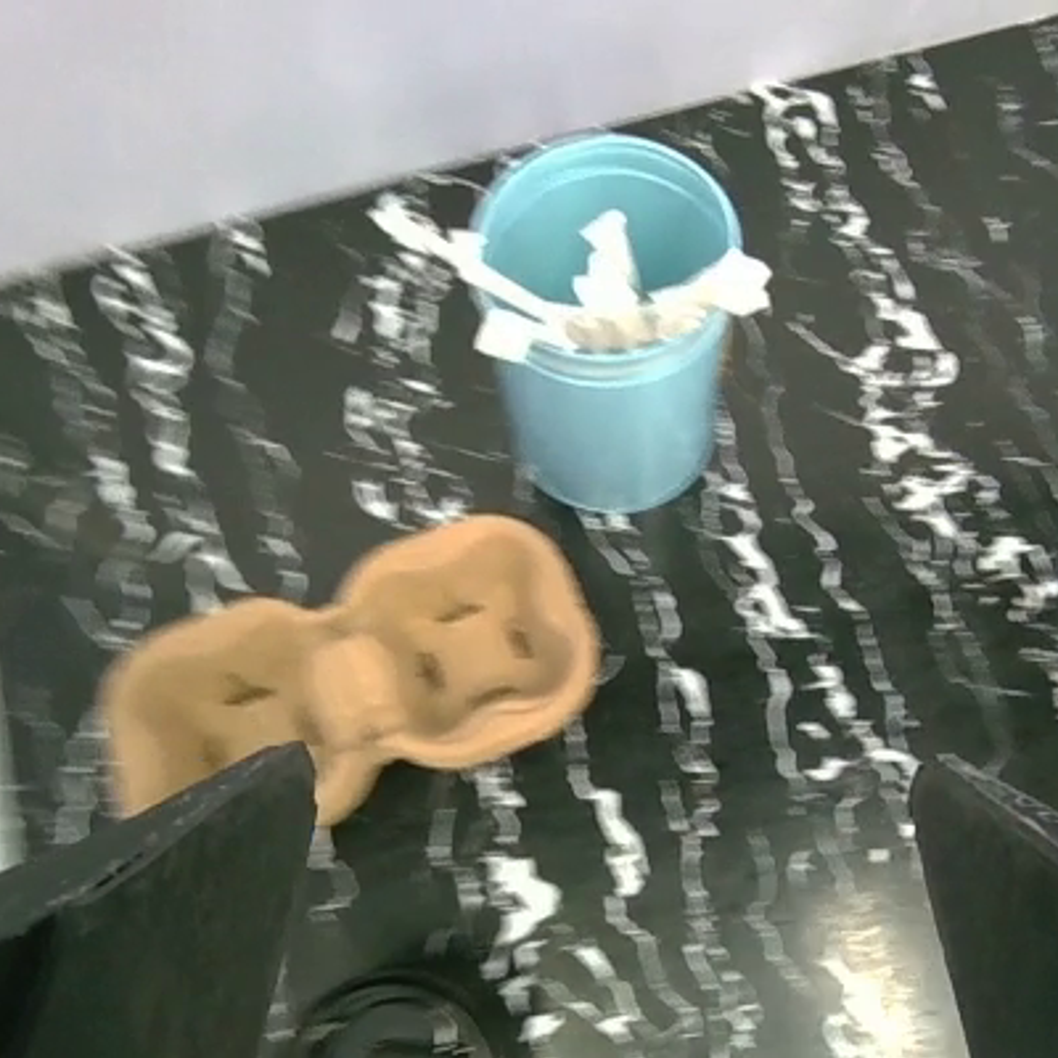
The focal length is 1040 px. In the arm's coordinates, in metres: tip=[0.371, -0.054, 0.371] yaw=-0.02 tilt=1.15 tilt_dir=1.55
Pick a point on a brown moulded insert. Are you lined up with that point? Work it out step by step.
Brown moulded insert: pixel (453, 649)
Where the gripper would land if lowered straight down: (612, 893)
Error right in the image: about -0.079 m
Error up in the image: about 0.113 m
Image right, in the arm's axes = (cos(yaw), sin(yaw)) = (cos(-0.02), sin(-0.02)) = (1.000, -0.020)
Image up, in the arm's axes = (-sin(yaw), cos(yaw)) = (0.020, 1.000)
Move = error right * image right + error up * image up = -0.079 * (1.000, -0.020) + 0.113 * (0.020, 1.000) = (-0.077, 0.115) m
New position = tip + move = (0.371, -0.054) + (-0.077, 0.115) = (0.294, 0.061) m
Length of the move = sqrt((-0.077)^2 + 0.115^2) = 0.138 m
Lined up (within 0.02 m)? 0.138 >= 0.02, so no
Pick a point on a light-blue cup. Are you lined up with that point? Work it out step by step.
Light-blue cup: pixel (612, 429)
Where the gripper would land if lowered straight down: (612, 893)
Error right in the image: about -0.004 m
Error up in the image: about 0.195 m
Image right, in the arm's axes = (cos(yaw), sin(yaw)) = (cos(-0.02), sin(-0.02)) = (1.000, -0.020)
Image up, in the arm's axes = (-sin(yaw), cos(yaw)) = (0.020, 1.000)
Move = error right * image right + error up * image up = -0.004 * (1.000, -0.020) + 0.195 * (0.020, 1.000) = (0.000, 0.195) m
New position = tip + move = (0.371, -0.054) + (0.000, 0.195) = (0.371, 0.141) m
Length of the move = sqrt(0.000^2 + 0.195^2) = 0.195 m
Lined up (within 0.02 m)? 0.195 >= 0.02, so no
